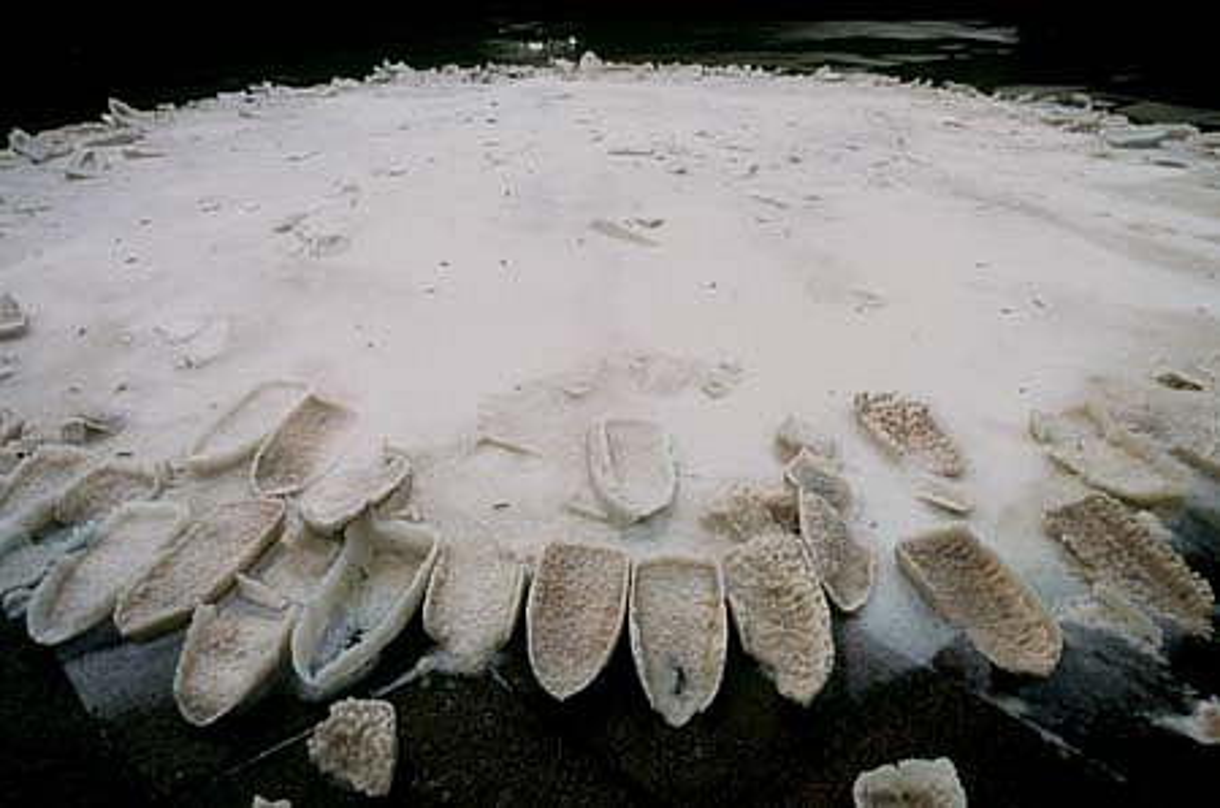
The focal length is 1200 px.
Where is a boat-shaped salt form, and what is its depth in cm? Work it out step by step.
Pixel: (361, 603)
Opposite edges: (302, 692), (413, 524)
Span in pixels = sqrt((413 - 302)^2 + (692 - 524)^2) = 201 px
Real span: about 33.2 cm
Depth = focal length * real span / span in pixels = 1200 * 33.2 / 201 = 198.2 cm
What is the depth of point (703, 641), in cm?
191.2
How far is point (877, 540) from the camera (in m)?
2.10
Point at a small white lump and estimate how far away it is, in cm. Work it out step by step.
Pixel: (359, 746)
Opposite edges: (348, 700), (367, 795)
Span in pixels = sqrt((367 - 348)^2 + (795 - 700)^2) = 97 px
Real span: about 13.9 cm
Depth = focal length * real span / span in pixels = 1200 * 13.9 / 97 = 172.0 cm
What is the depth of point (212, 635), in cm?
191.0
